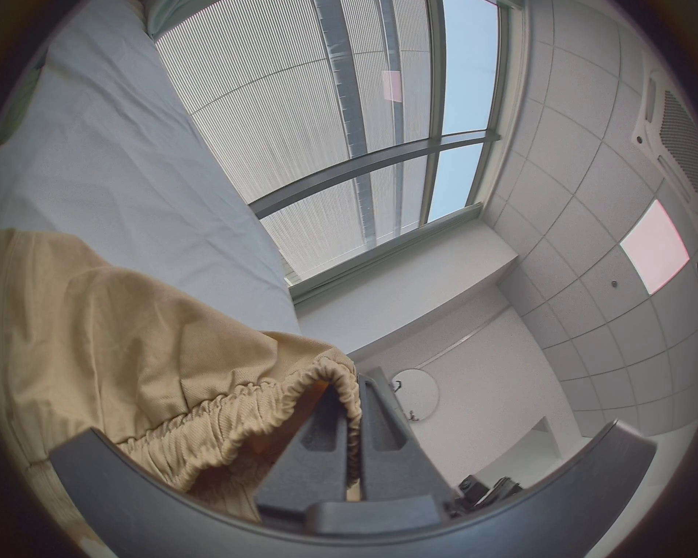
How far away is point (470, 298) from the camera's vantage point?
241.2 cm

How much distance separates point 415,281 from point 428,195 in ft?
3.08

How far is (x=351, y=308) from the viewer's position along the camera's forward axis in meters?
1.96

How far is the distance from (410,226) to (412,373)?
1.84 meters

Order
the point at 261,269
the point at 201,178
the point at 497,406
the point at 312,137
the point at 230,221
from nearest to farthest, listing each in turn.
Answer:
the point at 201,178
the point at 230,221
the point at 261,269
the point at 312,137
the point at 497,406

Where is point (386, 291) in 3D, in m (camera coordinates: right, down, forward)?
(0.405, 0.129, 2.016)

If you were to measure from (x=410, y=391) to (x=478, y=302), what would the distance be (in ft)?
5.45

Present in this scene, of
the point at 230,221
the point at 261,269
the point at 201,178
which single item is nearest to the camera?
the point at 201,178

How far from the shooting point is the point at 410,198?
1800mm

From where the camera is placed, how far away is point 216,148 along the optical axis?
835 millimetres

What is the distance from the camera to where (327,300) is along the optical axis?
203.6 centimetres

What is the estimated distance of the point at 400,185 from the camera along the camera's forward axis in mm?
1614

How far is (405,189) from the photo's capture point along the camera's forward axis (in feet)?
5.48

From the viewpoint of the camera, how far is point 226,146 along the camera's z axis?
0.86 metres

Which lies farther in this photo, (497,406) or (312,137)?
(497,406)

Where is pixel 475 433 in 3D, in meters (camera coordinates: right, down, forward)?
(1.637, 1.997, 1.709)

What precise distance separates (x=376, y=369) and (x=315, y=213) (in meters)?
1.68

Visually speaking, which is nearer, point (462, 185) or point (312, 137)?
point (312, 137)

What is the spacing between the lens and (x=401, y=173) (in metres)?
1.51

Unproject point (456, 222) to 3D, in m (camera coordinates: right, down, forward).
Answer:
(1.437, -0.761, 2.269)

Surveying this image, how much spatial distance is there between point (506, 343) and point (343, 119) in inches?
130.69

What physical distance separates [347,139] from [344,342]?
175.4cm

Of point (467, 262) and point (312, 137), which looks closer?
point (312, 137)
